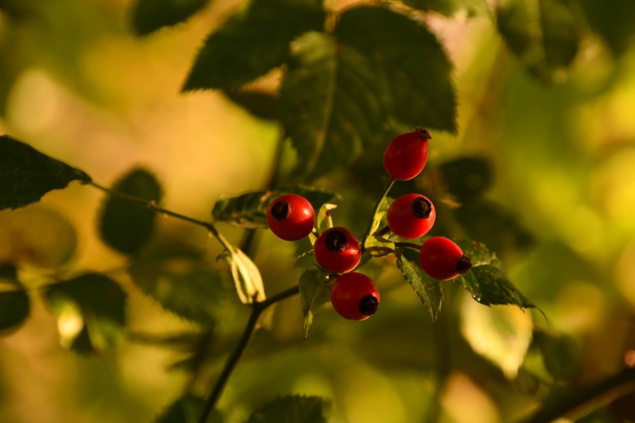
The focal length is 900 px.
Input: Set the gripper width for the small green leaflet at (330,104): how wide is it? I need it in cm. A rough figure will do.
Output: 3 cm.
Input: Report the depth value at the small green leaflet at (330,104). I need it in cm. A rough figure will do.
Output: 25 cm.
